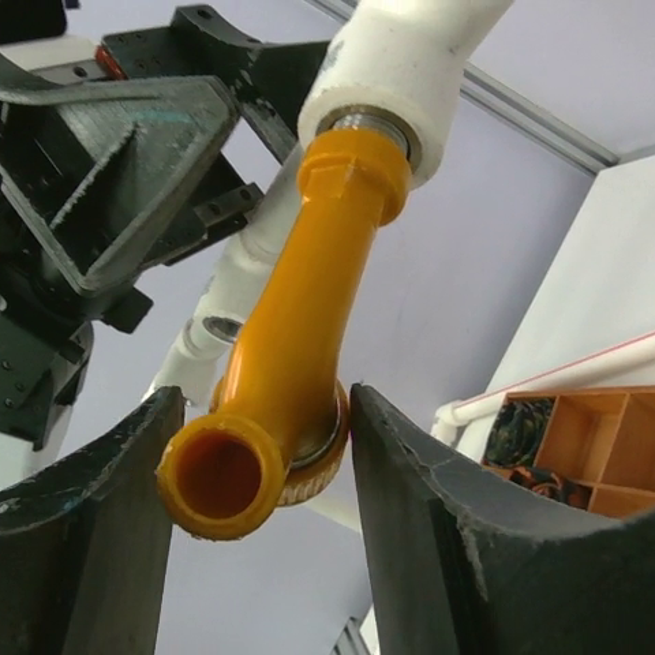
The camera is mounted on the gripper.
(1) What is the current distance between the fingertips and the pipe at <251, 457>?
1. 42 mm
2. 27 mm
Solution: 1
